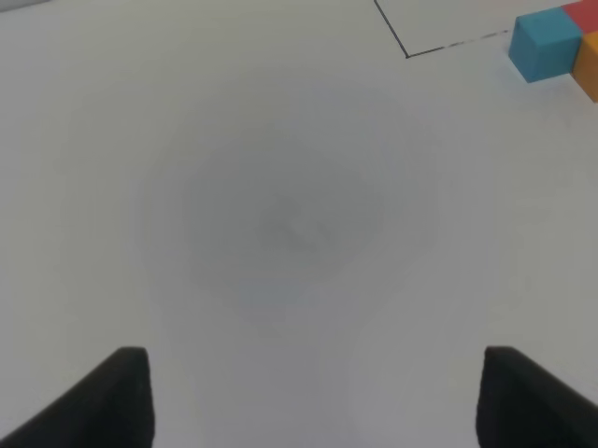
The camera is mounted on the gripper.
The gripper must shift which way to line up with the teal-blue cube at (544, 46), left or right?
right
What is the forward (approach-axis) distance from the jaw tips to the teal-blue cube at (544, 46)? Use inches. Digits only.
13.3
